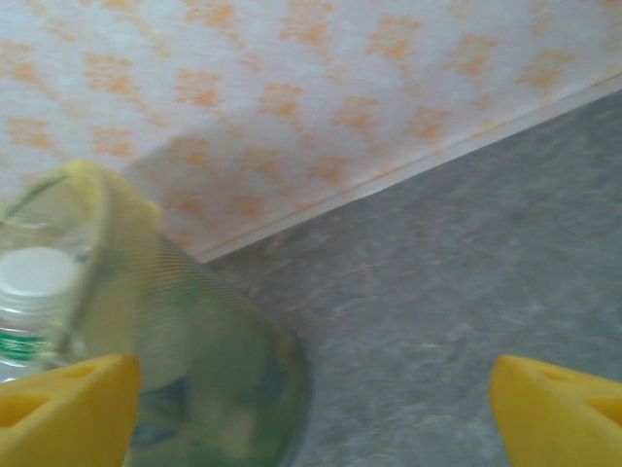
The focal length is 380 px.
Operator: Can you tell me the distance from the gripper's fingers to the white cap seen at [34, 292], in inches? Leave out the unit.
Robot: 6.7
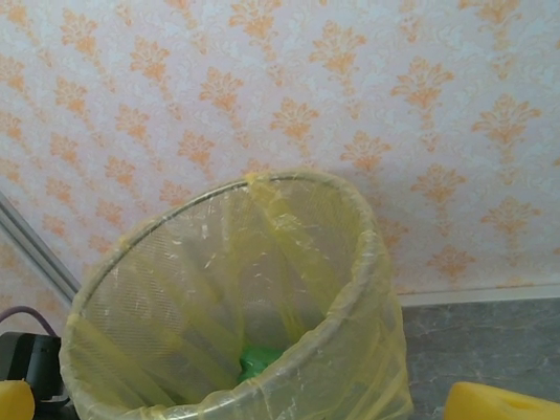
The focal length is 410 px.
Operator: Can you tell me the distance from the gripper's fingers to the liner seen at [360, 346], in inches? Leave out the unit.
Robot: 6.0
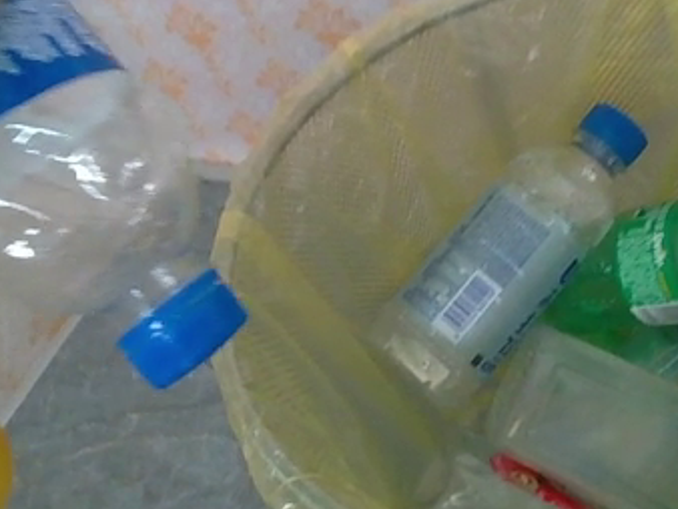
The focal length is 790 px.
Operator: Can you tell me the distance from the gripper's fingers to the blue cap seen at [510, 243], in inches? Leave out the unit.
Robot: 10.6
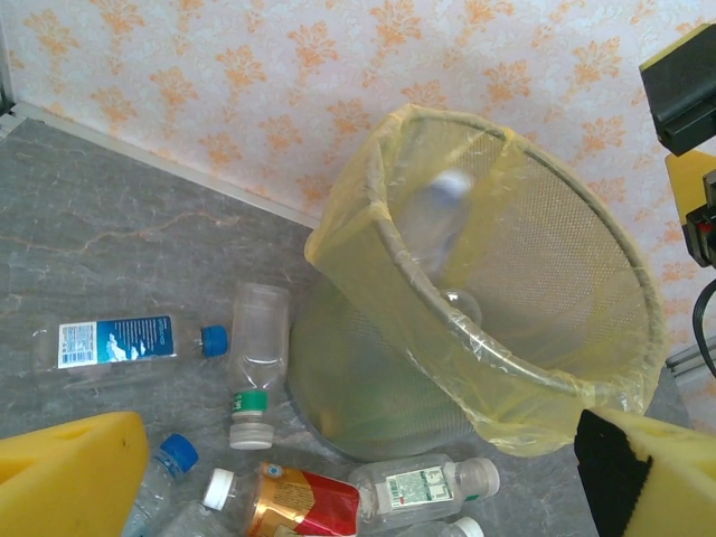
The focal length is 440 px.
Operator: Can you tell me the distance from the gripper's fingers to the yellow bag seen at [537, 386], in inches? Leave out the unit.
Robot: 7.6
